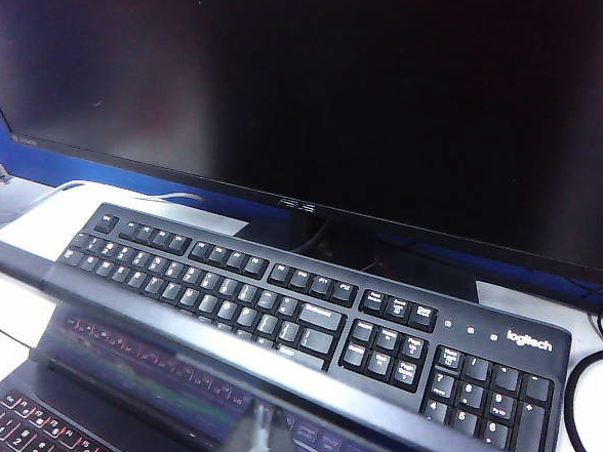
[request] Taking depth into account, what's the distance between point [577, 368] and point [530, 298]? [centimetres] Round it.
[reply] 9 cm.
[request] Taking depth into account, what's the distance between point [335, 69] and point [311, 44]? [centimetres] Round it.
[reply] 2 cm.
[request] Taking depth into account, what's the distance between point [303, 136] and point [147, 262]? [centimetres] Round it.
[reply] 22 cm.
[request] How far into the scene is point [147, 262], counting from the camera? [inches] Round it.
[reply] 17 in.
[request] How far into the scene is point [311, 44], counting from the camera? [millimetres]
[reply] 255 mm.
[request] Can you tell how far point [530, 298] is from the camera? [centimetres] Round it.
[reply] 44 cm.
